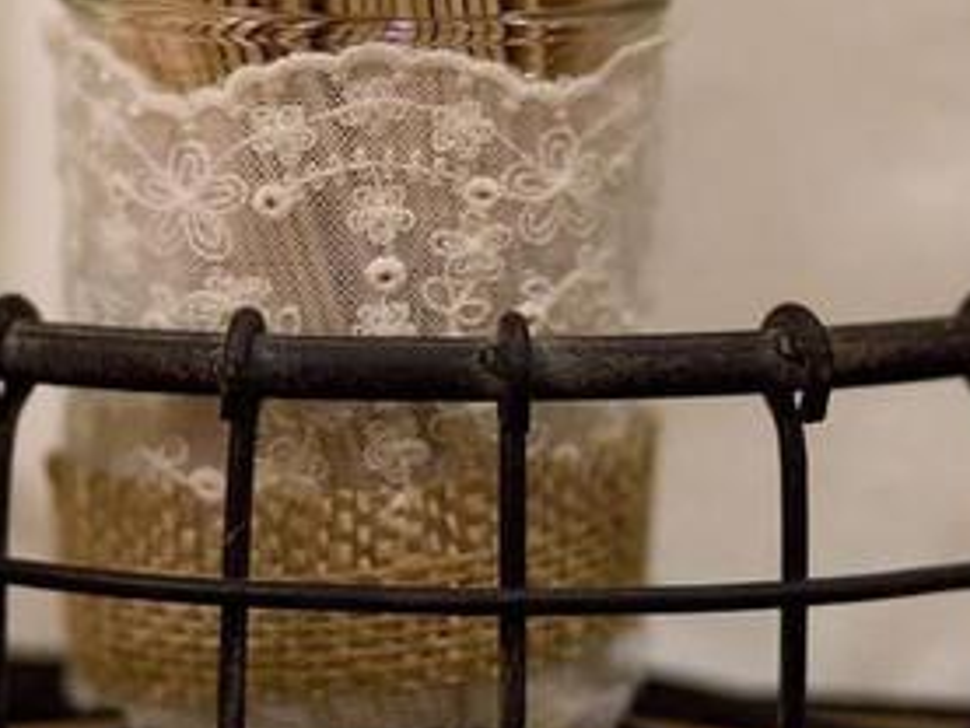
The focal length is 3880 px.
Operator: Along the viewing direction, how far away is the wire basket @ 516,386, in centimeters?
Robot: 52.3 centimetres.
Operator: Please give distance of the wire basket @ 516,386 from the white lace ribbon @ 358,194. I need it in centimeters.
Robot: 3.8 centimetres.
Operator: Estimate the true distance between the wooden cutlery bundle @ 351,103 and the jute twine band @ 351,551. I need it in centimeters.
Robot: 6.3 centimetres.
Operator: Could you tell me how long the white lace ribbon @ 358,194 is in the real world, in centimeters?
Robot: 8.2 centimetres.
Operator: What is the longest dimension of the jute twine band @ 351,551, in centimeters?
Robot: 8.2 centimetres.
